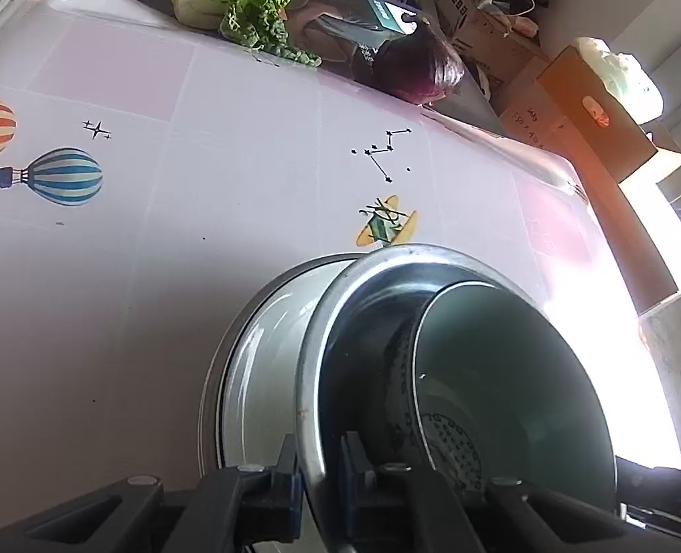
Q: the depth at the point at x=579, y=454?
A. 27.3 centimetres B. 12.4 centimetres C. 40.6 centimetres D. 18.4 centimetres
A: D. 18.4 centimetres
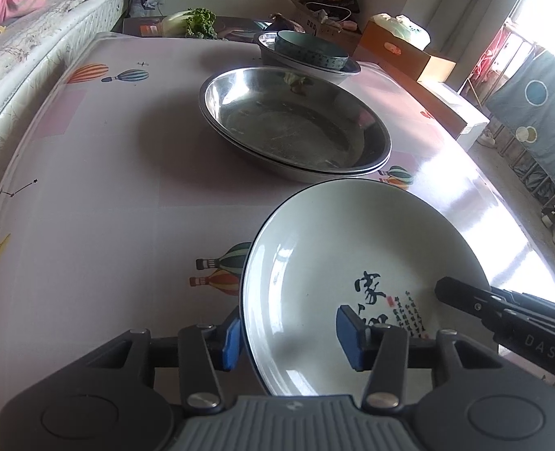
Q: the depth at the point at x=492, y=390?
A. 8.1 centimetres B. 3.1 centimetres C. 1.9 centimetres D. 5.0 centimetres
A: D. 5.0 centimetres
